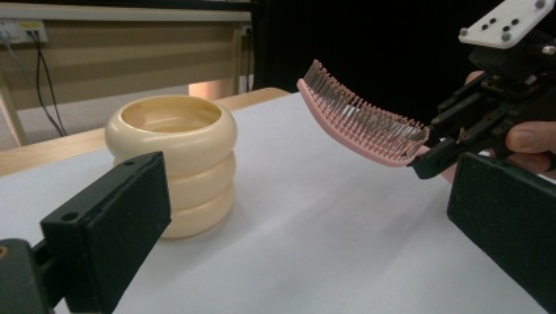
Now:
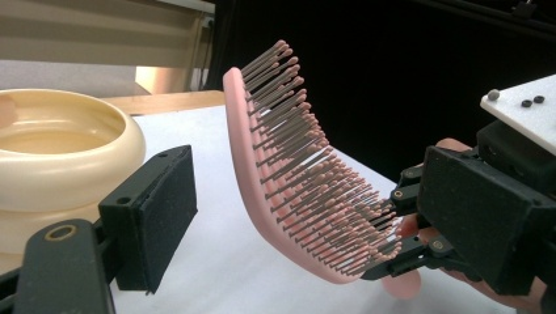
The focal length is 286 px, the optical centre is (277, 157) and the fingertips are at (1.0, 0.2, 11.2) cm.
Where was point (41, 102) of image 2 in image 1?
[158, 106]
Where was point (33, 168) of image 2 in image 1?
[166, 143]
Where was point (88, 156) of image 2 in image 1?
[198, 134]
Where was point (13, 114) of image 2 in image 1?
[143, 117]
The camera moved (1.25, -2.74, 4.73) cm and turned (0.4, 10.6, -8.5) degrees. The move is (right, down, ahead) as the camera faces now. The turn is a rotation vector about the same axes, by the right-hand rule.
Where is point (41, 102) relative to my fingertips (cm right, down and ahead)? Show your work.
Match in image 1: (158, 106)
Lens distortion: small
With the camera's turn undone = (158, 106) rotated by (-0.4, -10.6, 8.5) degrees = (100, 80)
Shift in x = 100 − 41 = 59 px
Pixels from centre = 100 − 277 = -177 px
Depth = (focal length × move right − pixels from centre × move ahead) / shift = (286 × 1.25 − (-177) × 4.73) / 59 = (357.5 − (-837.21)) / 59 = 1194.71 / 59 = 20.2 cm
Right of the camera ≈ -16.9 cm
Down from the camera ≈ -3.9 cm
From the fingertips = (right, down, depth) − fingertips = (-16.9, -3.9, 20.2) − (1.0, 0.2, 11.2) = (-17.9, -4.1, 9.0) cm
Would the fingertips close on that exact spot? no
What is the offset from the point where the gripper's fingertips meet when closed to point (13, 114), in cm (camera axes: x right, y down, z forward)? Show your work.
Match in image 1: (143, 117)
Lens distortion: small
With the camera's turn undone = (143, 117) rotated by (-0.4, -10.6, 8.5) degrees = (80, 89)
Shift in x = 80 − 13 = 67 px
Pixels from centre = 80 − 277 = -197 px
Depth = (focal length × move right − pixels from centre × move ahead) / shift = (286 × 1.25 − (-197) × 4.73) / 67 = (357.5 − (-931.81)) / 67 = 1289.31 / 67 = 19.2 cm
Right of the camera ≈ -17.9 cm
Down from the camera ≈ -2.9 cm
From the fingertips = (right, down, depth) − fingertips = (-17.9, -2.9, 19.2) − (1.0, 0.2, 11.2) = (-18.9, -3.1, 8.0) cm
Would the fingertips close on that exact spot? no
